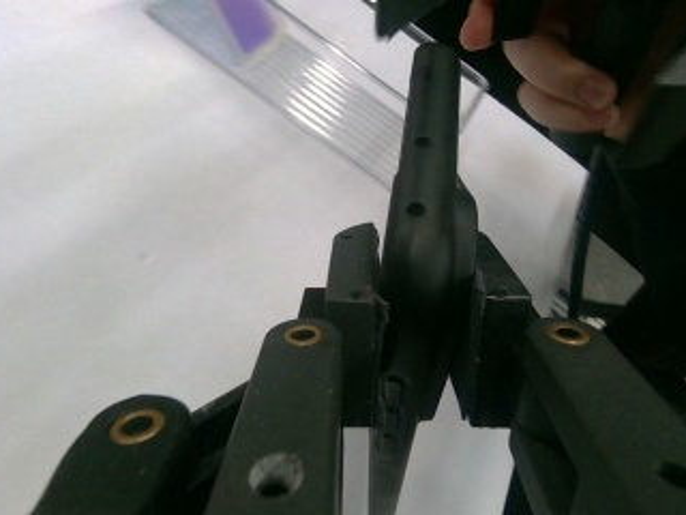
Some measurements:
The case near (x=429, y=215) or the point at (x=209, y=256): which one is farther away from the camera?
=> point at (x=209, y=256)
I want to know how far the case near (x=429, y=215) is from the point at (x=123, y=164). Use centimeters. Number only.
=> 25.7
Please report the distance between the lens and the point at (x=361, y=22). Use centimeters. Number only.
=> 47.6
